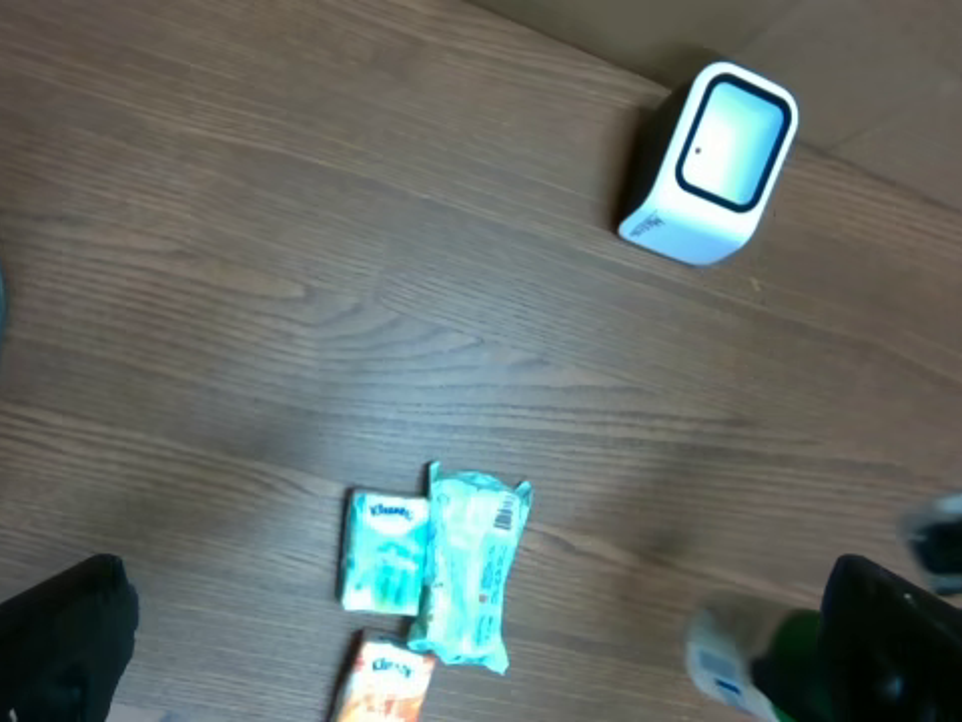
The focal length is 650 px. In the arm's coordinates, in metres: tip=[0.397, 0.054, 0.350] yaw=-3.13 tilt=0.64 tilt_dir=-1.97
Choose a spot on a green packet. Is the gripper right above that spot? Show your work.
Green packet: pixel (479, 510)
Going straight down, the gripper lands at: (295, 473)
Error right in the picture ≈ 0.123 m
Error up in the picture ≈ -0.023 m
Picture right, in the arm's axes = (cos(yaw), sin(yaw)) = (cos(-3.13), sin(-3.13)) = (-1.000, -0.012)
Picture up, in the arm's axes = (-sin(yaw), cos(yaw)) = (0.012, -1.000)
Move = error right · picture right + error up · picture up = 0.123 · (-1.000, -0.012) + (-0.023) · (0.012, -1.000) = (-0.123, 0.022) m
Goal = tip + move = (0.397, 0.054) + (-0.123, 0.022) = (0.274, 0.076) m
Distance to move = √((-0.123)² + 0.022²) = 0.125 m
Lined up (within 0.02 m)? 0.125 ≥ 0.02, so no
